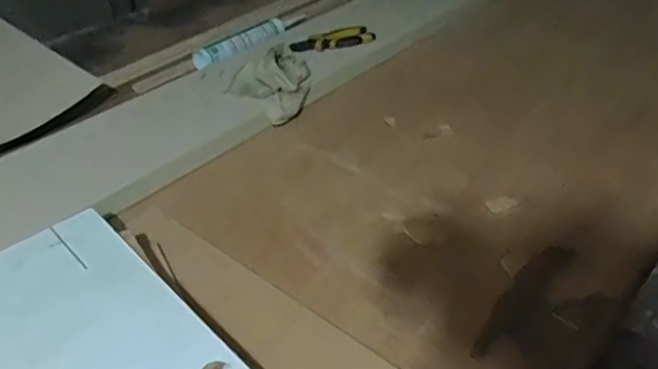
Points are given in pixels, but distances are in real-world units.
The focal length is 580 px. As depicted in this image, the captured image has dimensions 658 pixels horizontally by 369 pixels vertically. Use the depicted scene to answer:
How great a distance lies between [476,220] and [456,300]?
143mm

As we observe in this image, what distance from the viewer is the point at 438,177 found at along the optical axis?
36.88 inches

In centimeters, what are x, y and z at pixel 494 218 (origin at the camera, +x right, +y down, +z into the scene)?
(24.7, 5.1, 86.9)

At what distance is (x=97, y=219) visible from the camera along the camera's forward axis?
0.773m

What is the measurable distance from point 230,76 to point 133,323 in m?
0.624

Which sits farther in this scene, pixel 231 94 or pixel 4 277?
pixel 231 94

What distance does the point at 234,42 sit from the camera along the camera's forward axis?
127.6 cm

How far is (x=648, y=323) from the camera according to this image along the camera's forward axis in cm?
182.0

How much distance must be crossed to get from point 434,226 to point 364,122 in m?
0.276

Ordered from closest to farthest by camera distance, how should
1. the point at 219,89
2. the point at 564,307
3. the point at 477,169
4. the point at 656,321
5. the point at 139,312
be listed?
1. the point at 139,312
2. the point at 564,307
3. the point at 477,169
4. the point at 219,89
5. the point at 656,321

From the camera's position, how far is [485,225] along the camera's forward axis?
33.96 inches

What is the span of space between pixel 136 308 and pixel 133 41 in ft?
2.874

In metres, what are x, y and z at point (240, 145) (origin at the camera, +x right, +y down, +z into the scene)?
(-0.161, -0.070, 1.055)

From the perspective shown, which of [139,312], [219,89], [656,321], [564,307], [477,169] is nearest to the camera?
[139,312]

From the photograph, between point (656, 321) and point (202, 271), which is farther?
point (656, 321)

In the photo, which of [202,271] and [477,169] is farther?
[477,169]

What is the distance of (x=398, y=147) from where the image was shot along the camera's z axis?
1.011m

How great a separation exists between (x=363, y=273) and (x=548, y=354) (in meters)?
0.257

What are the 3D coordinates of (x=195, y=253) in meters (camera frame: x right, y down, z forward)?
(-0.188, 0.097, 0.816)

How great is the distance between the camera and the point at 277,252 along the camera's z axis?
84.4 centimetres

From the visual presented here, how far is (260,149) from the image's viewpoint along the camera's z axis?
3.447 ft

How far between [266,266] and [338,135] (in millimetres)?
314

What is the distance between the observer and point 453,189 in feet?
2.999
